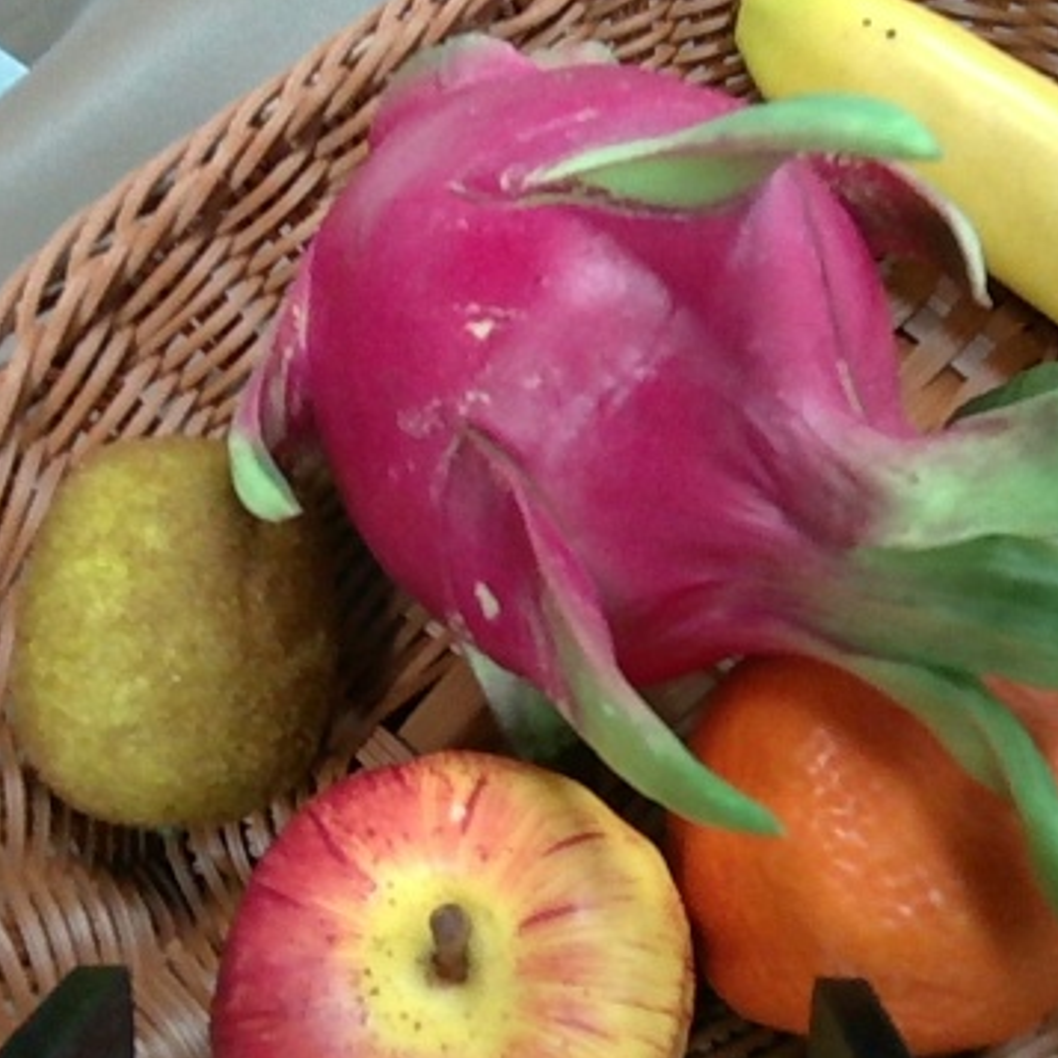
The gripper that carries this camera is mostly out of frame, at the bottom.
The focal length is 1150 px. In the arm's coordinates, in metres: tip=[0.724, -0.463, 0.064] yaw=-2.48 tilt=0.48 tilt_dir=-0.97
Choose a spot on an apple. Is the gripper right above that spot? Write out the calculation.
Apple: pixel (454, 988)
Spot straight below the gripper: (473, 1042)
Error right in the picture ≈ -0.002 m
Error up in the picture ≈ 0.007 m
Picture right, in the arm's axes = (cos(yaw), sin(yaw)) = (cos(-2.48), sin(-2.48)) = (-0.789, -0.614)
Picture up, in the arm's axes = (-sin(yaw), cos(yaw)) = (0.614, -0.789)
Move = error right * picture right + error up * picture up = -0.002 * (-0.789, -0.614) + 0.007 * (0.614, -0.789) = (0.006, -0.004) m
New position = tip + move = (0.724, -0.463) + (0.006, -0.004) = (0.730, -0.467) m
Distance to move = sqrt(0.006^2 + (-0.004)^2) = 0.007 m
Lined up (within 0.02 m)? 0.007 < 0.02, so yes
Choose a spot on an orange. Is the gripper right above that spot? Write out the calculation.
Orange: pixel (896, 884)
Spot straight below the gripper: (473, 1042)
Error right in the picture ≈ 0.060 m
Error up in the picture ≈ 0.019 m
Picture right, in the arm's axes = (cos(yaw), sin(yaw)) = (cos(-2.48), sin(-2.48)) = (-0.789, -0.614)
Picture up, in the arm's axes = (-sin(yaw), cos(yaw)) = (0.614, -0.789)
Move = error right * picture right + error up * picture up = 0.060 * (-0.789, -0.614) + 0.019 * (0.614, -0.789) = (-0.036, -0.052) m
New position = tip + move = (0.724, -0.463) + (-0.036, -0.052) = (0.688, -0.515) m
Distance to move = sqrt((-0.036)^2 + (-0.052)^2) = 0.063 m
Lined up (within 0.02 m)? 0.063 >= 0.02, so no
